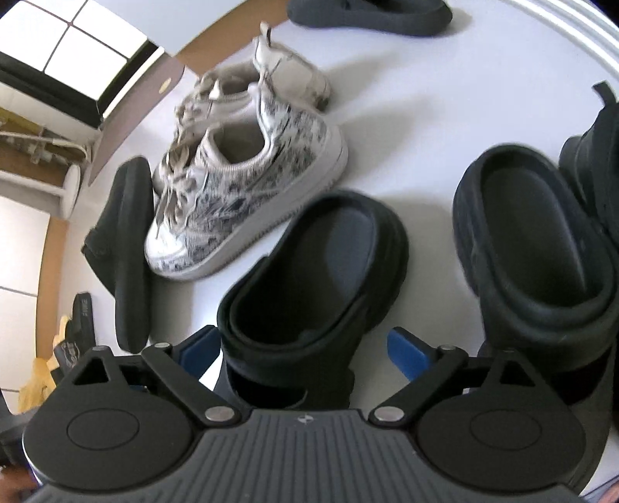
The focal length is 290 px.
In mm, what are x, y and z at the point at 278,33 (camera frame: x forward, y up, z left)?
(379, 393, 48)

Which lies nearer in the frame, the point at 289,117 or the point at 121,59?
the point at 289,117

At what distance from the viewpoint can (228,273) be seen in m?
0.299

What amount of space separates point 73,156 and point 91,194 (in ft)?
1.333

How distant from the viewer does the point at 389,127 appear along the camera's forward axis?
0.245m

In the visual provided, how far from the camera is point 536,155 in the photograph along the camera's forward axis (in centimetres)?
13.2

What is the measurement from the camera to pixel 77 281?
2.053 feet

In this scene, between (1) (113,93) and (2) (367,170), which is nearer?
(2) (367,170)

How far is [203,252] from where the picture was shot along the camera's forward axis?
282 millimetres

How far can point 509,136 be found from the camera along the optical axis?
0.182 m

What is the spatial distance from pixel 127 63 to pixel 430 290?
46.71 inches

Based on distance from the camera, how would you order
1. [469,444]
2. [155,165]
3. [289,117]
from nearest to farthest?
1. [469,444]
2. [289,117]
3. [155,165]

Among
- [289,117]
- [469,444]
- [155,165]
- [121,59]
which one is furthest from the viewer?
[121,59]

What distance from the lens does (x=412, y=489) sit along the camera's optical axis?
34 millimetres

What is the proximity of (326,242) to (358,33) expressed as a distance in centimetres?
32.4

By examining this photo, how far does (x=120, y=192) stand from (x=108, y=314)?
274 mm

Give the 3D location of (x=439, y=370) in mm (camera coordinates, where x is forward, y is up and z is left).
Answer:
(72, -31, -38)

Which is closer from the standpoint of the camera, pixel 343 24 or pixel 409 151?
pixel 409 151

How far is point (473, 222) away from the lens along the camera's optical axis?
0.485 feet

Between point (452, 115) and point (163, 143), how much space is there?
1.651ft

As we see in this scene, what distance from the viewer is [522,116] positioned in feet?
0.581

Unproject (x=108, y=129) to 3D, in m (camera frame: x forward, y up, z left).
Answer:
(0.835, 0.516, 0.772)

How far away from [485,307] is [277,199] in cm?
18.7
